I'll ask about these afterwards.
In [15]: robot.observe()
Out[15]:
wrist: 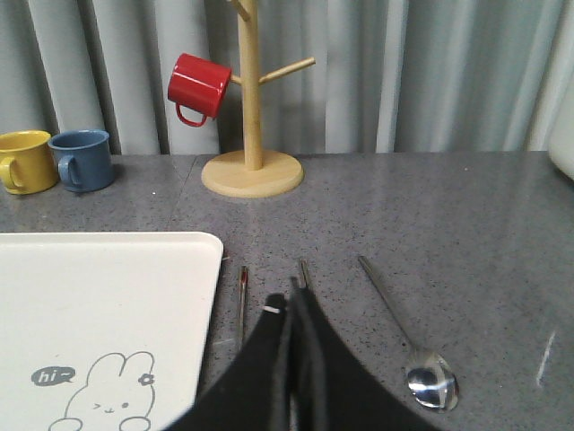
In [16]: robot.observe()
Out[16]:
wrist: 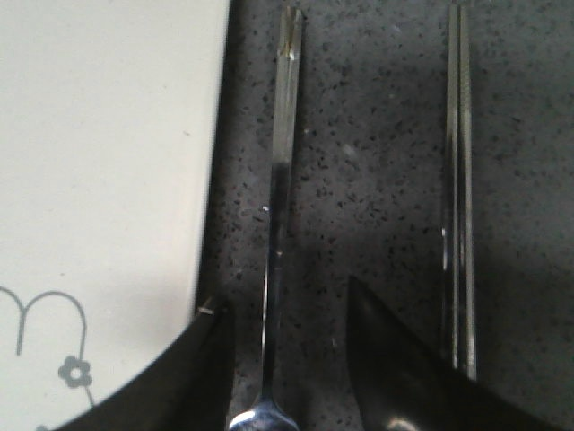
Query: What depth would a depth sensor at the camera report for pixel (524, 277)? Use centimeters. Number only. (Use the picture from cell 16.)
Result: 16.2
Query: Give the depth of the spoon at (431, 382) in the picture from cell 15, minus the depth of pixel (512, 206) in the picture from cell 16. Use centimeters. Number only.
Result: 16.8
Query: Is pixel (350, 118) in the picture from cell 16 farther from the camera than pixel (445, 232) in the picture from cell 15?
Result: no
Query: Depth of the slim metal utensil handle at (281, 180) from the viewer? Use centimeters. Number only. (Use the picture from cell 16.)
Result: 16.0
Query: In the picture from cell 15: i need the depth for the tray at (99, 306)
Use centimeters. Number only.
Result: 40.4
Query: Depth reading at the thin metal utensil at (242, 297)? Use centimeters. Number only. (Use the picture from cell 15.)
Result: 41.2
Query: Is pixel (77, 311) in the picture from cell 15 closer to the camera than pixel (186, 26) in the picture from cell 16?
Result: no
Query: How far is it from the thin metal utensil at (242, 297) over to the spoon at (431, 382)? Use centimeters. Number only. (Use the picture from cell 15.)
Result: 17.5
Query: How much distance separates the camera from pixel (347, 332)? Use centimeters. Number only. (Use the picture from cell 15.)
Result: 37.9
